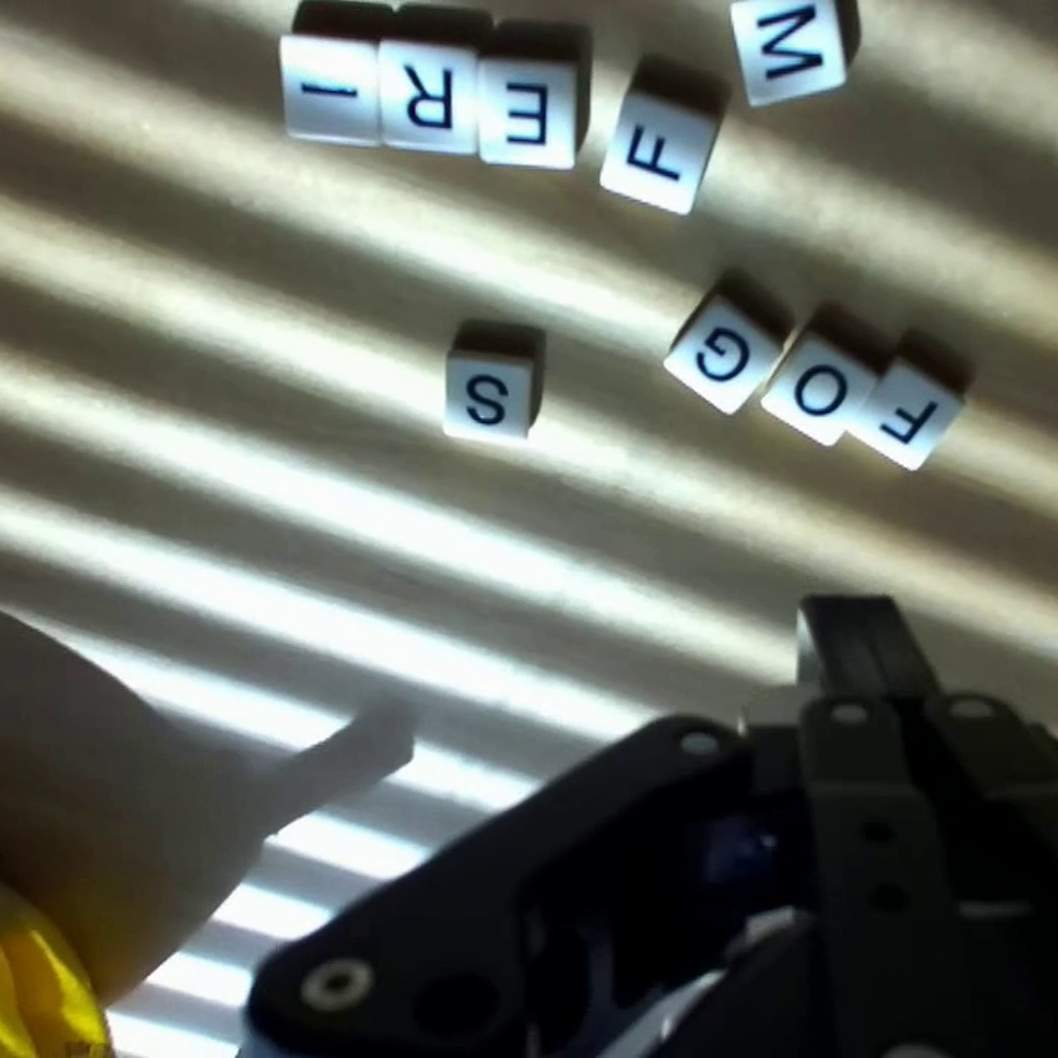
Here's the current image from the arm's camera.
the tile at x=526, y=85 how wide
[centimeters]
1.8 centimeters.
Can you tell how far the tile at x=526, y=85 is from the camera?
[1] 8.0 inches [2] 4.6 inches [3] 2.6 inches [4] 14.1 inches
1
